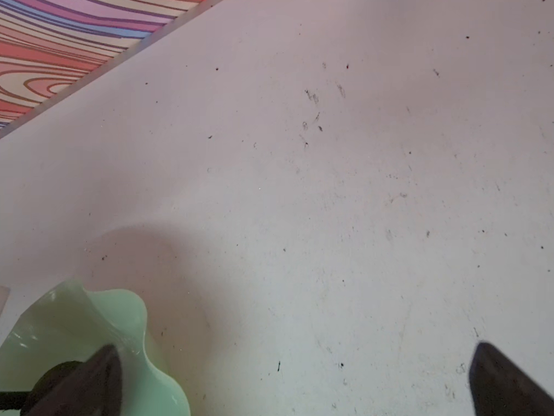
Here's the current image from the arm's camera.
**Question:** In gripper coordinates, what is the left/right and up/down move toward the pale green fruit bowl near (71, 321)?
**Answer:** 18.1 cm left and 17.0 cm down.

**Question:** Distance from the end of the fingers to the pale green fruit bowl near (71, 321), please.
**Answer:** 29.3 cm.

